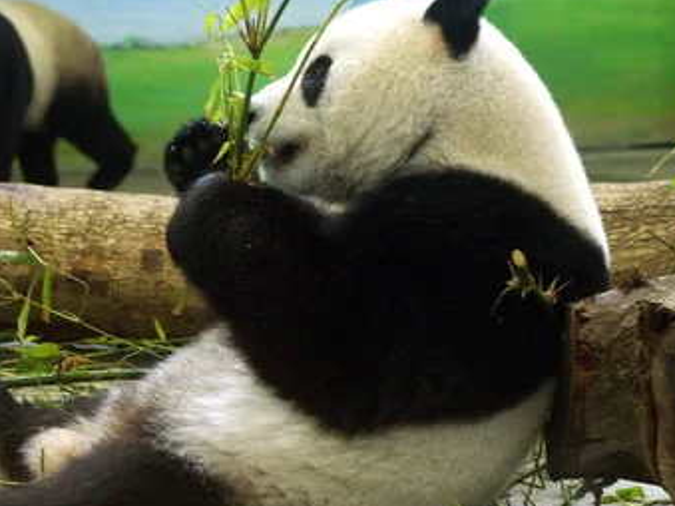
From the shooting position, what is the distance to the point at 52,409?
9.10 feet

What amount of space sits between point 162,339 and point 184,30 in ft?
12.2

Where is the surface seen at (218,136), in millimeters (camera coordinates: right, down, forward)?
(-234, -228, 2569)

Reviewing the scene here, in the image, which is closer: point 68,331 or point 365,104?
point 365,104

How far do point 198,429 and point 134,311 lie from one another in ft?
5.71

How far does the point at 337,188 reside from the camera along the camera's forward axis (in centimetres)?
250

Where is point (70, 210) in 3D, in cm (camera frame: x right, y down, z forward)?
(-81, -13, 393)

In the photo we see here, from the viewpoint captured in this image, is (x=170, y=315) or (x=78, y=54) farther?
(x=78, y=54)

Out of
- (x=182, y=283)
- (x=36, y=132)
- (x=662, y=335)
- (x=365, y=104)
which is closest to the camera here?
(x=662, y=335)

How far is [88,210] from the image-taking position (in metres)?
3.94

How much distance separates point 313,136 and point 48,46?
492 centimetres

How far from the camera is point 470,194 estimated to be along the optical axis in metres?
2.24

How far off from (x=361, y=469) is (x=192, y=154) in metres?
0.75

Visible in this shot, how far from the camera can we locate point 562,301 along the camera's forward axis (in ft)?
7.36

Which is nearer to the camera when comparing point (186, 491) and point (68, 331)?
point (186, 491)

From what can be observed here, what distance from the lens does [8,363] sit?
12.4 ft

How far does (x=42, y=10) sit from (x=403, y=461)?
544 centimetres

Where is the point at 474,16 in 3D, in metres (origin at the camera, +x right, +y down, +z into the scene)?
(0.24, -0.42, 2.36)

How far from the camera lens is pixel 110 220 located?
3.92 metres

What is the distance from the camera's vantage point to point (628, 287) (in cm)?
217

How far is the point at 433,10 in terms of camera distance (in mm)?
2410

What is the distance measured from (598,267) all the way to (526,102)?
32 cm

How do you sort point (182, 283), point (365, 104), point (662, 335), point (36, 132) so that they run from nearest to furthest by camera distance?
1. point (662, 335)
2. point (365, 104)
3. point (182, 283)
4. point (36, 132)
